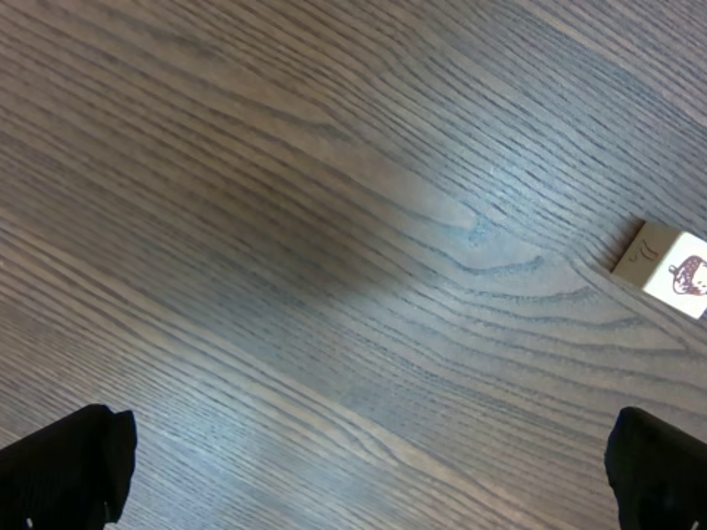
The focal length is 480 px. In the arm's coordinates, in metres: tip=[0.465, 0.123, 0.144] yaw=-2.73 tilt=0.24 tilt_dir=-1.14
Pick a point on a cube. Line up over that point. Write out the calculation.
Cube: at (672, 264)
Going straight down, the gripper lands at: (352, 271)
Offset right in the picture ≈ 0.139 m
Offset up in the picture ≈ 0.013 m
Picture right, in the arm's axes = (cos(yaw), sin(yaw)) = (cos(-2.73), sin(-2.73)) = (-0.916, -0.400)
Picture up, in the arm's axes = (-sin(yaw), cos(yaw)) = (0.400, -0.916)
Move = offset right × picture right + offset up × picture up = 0.139 × (-0.916, -0.400) + 0.013 × (0.400, -0.916) = (-0.122, -0.068) m
Goal = tip + move = (0.465, 0.123) + (-0.122, -0.068) = (0.343, 0.055) m
Distance to move = √((-0.122)² + (-0.068)²) = 0.140 m
Lined up before moving (within 0.02 m)? 0.140 ≥ 0.02, so no
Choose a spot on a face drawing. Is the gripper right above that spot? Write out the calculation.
Face drawing: at (698, 280)
Going straight down, the gripper lands at: (352, 271)
Offset right in the picture ≈ 0.151 m
Offset up in the picture ≈ 0.006 m
Picture right, in the arm's axes = (cos(yaw), sin(yaw)) = (cos(-2.73), sin(-2.73)) = (-0.916, -0.400)
Picture up, in the arm's axes = (-sin(yaw), cos(yaw)) = (0.400, -0.916)
Move = offset right × picture right + offset up × picture up = 0.151 × (-0.916, -0.400) + 0.006 × (0.400, -0.916) = (-0.136, -0.066) m
Goal = tip + move = (0.465, 0.123) + (-0.136, -0.066) = (0.329, 0.057) m
Distance to move = √((-0.136)² + (-0.066)²) = 0.151 m
Lined up (within 0.02 m)? 0.151 ≥ 0.02, so no
